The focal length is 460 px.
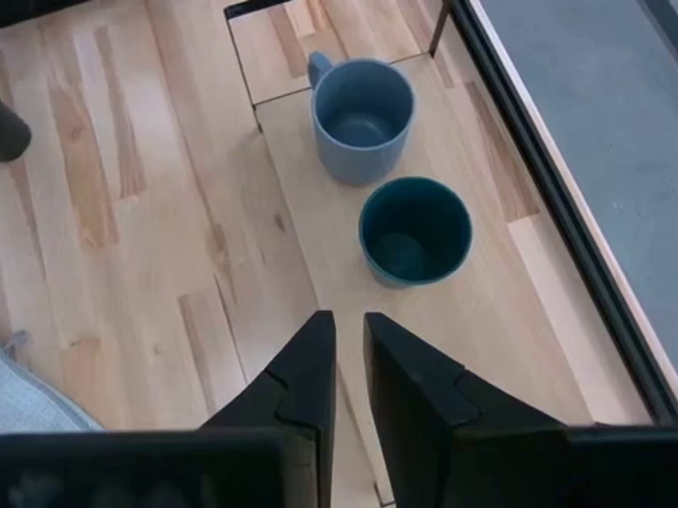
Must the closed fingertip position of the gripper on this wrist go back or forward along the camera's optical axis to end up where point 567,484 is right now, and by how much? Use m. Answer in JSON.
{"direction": "back", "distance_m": 0.069}

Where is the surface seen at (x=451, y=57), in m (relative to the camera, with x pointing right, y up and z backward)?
(0.132, 0.233, -0.548)

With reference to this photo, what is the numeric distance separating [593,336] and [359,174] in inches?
11.27

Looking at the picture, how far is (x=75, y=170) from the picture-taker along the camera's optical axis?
0.514m

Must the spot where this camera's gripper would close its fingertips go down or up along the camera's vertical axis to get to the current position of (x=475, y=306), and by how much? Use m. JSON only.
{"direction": "down", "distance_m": 0.031}

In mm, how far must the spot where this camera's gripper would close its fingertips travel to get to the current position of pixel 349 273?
332

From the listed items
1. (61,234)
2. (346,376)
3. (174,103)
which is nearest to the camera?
(346,376)

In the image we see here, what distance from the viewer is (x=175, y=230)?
0.497m

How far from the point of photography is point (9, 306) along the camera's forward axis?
18.70 inches

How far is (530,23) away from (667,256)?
0.847 meters

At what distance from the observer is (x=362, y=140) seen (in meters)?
0.471

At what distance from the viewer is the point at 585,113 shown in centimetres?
144.8

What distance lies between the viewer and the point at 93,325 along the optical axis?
1.547 ft

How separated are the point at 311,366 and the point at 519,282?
0.403 metres

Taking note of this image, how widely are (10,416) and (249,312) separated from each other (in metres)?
0.252

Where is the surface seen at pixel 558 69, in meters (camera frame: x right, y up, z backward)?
(0.698, 0.587, -1.488)

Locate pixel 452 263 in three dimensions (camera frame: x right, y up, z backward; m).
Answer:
(0.087, -0.007, -0.359)

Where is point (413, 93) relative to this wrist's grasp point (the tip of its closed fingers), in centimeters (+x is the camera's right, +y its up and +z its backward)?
(5.6, 15.0, -27.2)

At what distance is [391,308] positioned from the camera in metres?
0.434

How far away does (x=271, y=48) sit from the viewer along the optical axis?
21.77 inches

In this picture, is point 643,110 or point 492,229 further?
point 643,110

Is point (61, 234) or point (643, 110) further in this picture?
point (643, 110)

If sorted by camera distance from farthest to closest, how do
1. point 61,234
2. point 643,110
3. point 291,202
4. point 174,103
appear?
point 643,110 > point 174,103 > point 61,234 > point 291,202

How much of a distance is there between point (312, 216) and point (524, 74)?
131.1 cm

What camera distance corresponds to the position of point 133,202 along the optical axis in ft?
1.657

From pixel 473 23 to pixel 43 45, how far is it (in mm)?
530
